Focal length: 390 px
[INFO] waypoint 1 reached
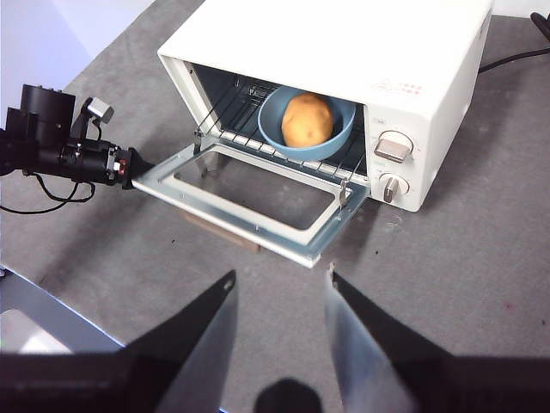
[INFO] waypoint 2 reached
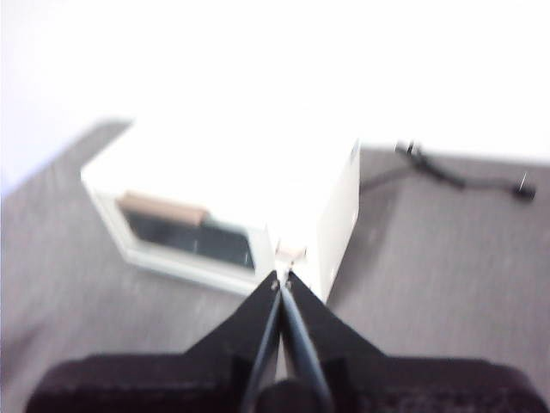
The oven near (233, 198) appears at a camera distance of 47.7 centimetres.
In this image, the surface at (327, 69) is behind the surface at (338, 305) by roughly 19.7 centimetres.
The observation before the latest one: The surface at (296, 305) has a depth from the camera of 49.8 centimetres.
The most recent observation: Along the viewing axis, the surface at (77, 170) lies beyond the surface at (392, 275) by 33.8 centimetres.
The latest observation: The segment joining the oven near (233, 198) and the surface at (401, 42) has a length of 45.3 centimetres.
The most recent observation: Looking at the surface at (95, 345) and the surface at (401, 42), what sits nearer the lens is the surface at (95, 345).
